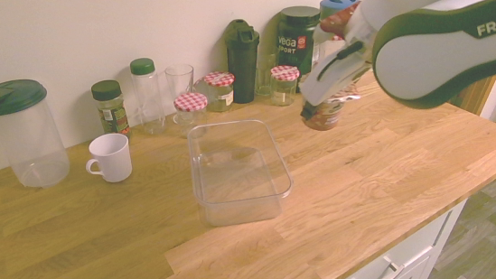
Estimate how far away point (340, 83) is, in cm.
52.9
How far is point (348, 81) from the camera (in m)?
0.554
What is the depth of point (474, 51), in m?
0.313
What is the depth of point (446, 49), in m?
0.327
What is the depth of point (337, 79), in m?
0.496
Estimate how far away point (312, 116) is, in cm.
64.0
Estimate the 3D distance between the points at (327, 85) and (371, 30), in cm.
8.8
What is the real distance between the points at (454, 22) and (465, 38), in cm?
1.8
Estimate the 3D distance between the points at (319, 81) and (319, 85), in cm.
0.5
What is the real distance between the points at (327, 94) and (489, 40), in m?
0.241
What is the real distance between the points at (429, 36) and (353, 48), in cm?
15.6
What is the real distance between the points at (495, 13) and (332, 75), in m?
0.212
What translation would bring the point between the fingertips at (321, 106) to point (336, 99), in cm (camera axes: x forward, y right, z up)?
0.9, 3.2, 1.5
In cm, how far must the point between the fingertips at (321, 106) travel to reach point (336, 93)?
3.9
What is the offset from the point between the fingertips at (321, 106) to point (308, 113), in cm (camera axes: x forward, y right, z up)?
-3.0, -3.1, -1.5
